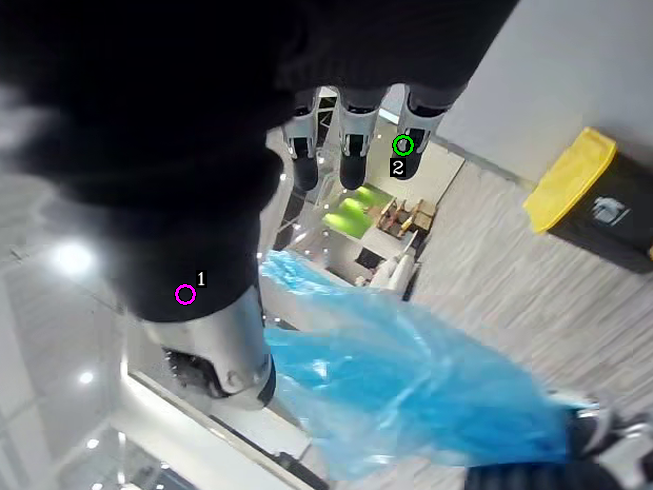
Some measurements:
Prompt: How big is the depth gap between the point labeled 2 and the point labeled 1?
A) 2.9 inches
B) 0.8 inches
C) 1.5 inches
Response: A

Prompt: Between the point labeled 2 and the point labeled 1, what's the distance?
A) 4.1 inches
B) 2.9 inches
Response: A

